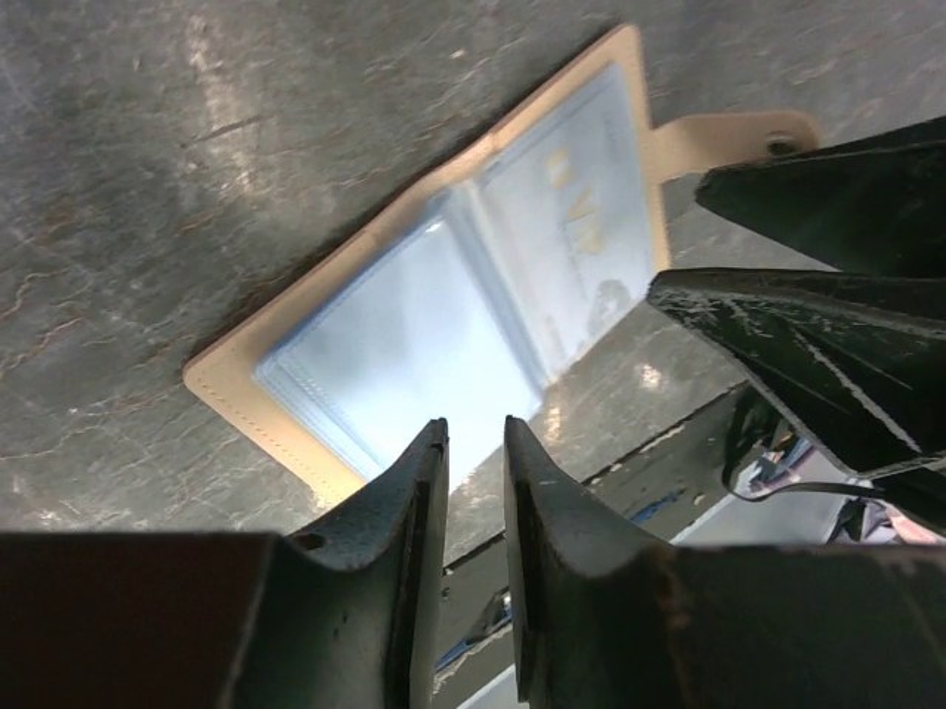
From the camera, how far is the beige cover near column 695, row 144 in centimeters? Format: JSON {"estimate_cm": 20.8}
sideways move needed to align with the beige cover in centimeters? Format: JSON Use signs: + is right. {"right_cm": 8.0}
